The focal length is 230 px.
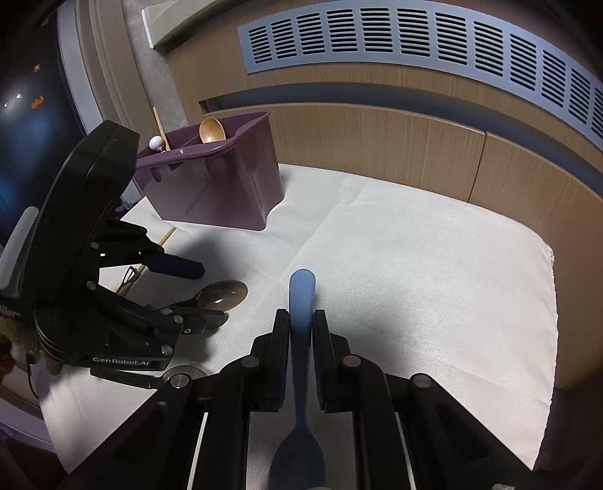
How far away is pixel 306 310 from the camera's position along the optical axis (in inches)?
4.48

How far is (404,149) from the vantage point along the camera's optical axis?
0.754 feet

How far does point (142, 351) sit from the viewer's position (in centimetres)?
9.2

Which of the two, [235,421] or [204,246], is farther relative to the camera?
[204,246]

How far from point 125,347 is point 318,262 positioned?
16.1 centimetres

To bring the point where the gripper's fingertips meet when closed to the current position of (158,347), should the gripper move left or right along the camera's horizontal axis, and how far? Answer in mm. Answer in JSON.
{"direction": "left", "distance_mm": 78}

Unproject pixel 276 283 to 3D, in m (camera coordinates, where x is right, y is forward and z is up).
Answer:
(-0.020, 0.194, -0.023)

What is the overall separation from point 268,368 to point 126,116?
448 millimetres

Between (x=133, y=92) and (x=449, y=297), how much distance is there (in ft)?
1.730

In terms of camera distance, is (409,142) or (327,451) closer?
(327,451)

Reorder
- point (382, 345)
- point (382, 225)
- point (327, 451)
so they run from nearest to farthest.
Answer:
point (327, 451), point (382, 345), point (382, 225)

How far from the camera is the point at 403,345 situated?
0.142 m

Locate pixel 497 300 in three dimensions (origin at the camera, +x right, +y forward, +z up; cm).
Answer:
(16.8, 14.3, -3.9)

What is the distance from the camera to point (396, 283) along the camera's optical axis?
0.176 meters

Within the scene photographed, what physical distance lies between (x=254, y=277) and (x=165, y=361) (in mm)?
111

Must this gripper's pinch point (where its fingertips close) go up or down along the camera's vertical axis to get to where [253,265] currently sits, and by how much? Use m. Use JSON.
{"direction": "up", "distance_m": 0.027}

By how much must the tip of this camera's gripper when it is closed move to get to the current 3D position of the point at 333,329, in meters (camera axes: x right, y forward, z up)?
(0.022, 0.030, -0.017)

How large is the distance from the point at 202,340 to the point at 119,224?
0.118 m

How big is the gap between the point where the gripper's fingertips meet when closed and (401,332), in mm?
75

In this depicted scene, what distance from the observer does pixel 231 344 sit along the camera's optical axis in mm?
162

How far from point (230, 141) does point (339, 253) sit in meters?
0.131

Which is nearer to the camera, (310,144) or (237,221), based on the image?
(237,221)

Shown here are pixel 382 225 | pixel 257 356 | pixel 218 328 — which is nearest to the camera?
pixel 257 356

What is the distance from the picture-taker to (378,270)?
186mm

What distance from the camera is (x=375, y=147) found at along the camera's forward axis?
0.820 ft

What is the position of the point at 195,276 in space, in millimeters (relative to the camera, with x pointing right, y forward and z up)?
(-99, 201, -20)

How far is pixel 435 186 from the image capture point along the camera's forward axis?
238mm
